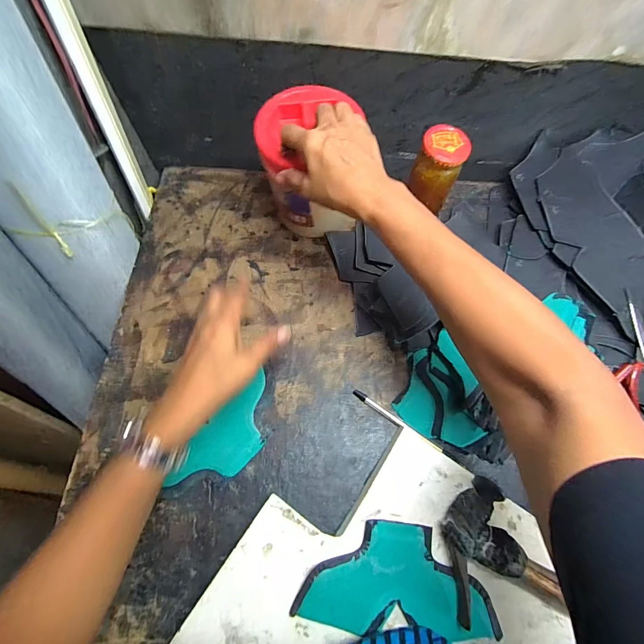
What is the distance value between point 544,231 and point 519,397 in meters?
0.314

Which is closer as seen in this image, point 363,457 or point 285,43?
point 363,457

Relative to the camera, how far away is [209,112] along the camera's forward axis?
0.518 meters

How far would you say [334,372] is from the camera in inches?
16.30

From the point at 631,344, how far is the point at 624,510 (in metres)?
0.311

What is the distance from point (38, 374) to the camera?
46.5 cm

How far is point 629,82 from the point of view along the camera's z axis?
44.0cm

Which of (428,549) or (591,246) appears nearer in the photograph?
(428,549)

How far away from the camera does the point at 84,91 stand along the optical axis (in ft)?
1.273

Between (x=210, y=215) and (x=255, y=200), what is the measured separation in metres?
0.071

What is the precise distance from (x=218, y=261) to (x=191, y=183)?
155mm

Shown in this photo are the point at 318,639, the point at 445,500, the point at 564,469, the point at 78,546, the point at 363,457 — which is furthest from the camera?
the point at 363,457

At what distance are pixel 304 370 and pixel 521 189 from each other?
0.416m

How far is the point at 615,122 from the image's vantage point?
478mm

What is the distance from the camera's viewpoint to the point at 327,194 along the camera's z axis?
12.44 inches

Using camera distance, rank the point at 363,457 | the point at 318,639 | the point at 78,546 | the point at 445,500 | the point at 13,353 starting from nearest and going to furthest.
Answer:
the point at 78,546
the point at 318,639
the point at 445,500
the point at 363,457
the point at 13,353

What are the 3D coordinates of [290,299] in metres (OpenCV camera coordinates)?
(-0.042, -0.029, 0.452)

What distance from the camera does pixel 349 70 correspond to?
0.453 m

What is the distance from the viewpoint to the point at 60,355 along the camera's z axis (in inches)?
18.52

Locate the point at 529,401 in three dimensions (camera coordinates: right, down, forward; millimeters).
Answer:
(154, 60, 245)

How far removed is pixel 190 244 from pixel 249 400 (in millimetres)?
246

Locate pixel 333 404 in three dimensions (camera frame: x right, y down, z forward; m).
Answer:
(0.014, 0.098, 0.399)

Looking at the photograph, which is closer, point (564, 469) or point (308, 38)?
point (564, 469)
